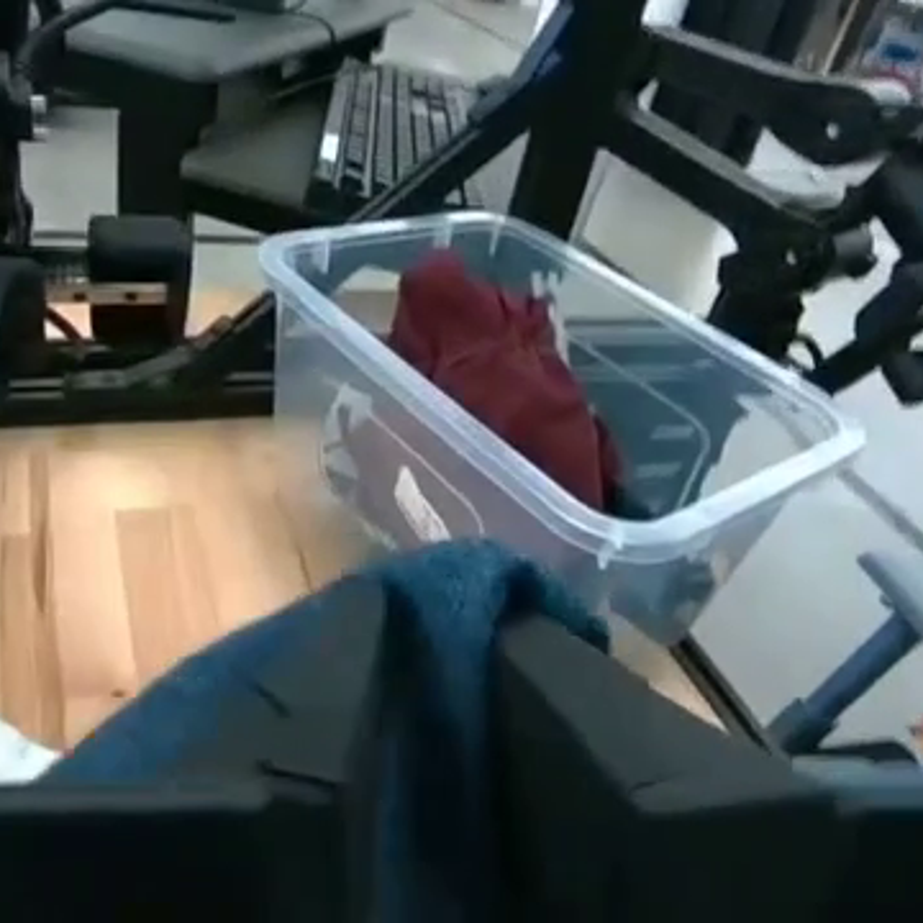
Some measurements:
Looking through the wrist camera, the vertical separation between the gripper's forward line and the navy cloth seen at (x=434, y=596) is 12mm up.
